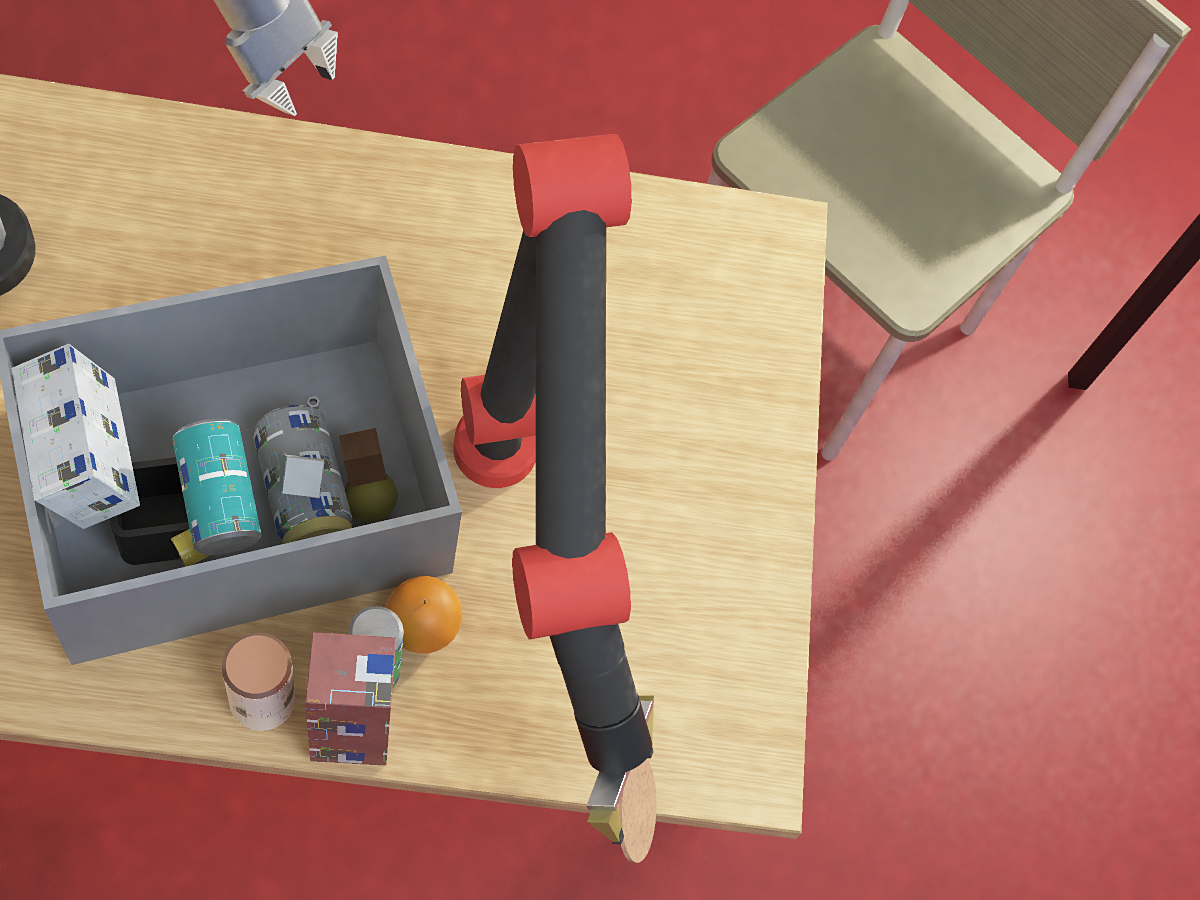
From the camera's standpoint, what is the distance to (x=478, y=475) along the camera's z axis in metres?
1.840

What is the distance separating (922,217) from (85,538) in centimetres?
138.6

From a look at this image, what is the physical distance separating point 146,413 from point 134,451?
47 millimetres

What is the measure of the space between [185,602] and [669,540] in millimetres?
527

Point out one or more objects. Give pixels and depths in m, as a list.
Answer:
- coaster (638, 812): 1.432 m
- ball (372, 499): 1.781 m

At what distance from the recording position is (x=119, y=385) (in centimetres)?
183.3

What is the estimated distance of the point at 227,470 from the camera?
1.647m

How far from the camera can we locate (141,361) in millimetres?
1801

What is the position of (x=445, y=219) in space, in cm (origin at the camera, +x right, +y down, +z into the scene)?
(-18.2, -27.2, 200.2)

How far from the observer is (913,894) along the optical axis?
261.3cm

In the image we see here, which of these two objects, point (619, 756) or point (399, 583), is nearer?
point (619, 756)

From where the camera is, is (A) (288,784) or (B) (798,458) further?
(A) (288,784)

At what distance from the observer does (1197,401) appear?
3061mm

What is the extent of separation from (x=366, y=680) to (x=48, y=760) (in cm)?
118.5

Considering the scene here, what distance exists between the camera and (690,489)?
6.221 ft

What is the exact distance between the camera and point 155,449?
1.828 metres

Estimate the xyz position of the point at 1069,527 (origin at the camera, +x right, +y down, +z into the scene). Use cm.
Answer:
(80.8, 13.3, 291.8)

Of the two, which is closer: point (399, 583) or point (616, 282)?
point (399, 583)
